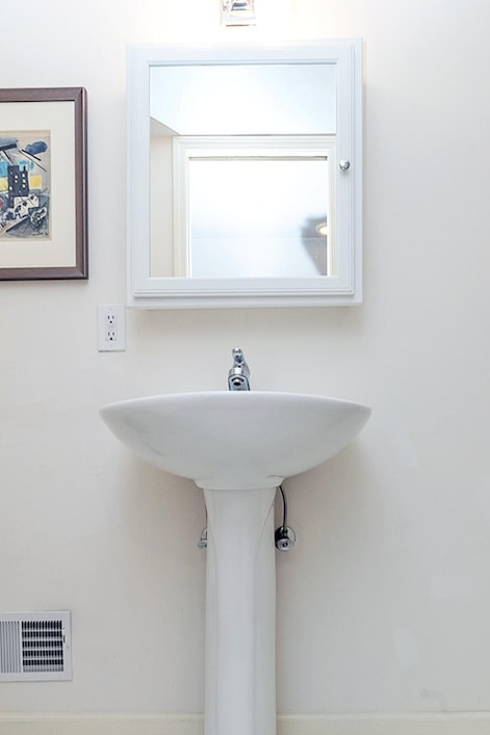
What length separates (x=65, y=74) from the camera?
1.61m

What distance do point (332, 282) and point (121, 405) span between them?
0.59 meters

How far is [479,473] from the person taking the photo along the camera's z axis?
1.55 m

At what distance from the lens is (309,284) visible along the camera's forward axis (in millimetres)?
1510

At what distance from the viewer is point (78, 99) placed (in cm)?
158

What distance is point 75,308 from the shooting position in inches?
62.3

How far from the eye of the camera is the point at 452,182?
158cm

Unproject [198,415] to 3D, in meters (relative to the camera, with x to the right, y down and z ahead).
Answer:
(-0.08, 0.08, 1.11)

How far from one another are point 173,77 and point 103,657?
1370 millimetres

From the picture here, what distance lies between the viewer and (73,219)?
158 cm

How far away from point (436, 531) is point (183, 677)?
2.28 ft

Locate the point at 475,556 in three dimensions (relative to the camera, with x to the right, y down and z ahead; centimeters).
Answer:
(55, 45, 154)

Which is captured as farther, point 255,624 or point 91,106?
point 91,106

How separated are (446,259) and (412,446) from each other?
0.45 m

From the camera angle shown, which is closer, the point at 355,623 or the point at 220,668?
the point at 220,668

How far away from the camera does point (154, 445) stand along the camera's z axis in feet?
3.89

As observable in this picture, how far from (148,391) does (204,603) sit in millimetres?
526

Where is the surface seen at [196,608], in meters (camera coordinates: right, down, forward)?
(-0.12, 0.58, 1.54)

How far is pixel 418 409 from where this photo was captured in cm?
156

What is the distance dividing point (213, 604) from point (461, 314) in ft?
2.88

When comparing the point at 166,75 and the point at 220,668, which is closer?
the point at 220,668
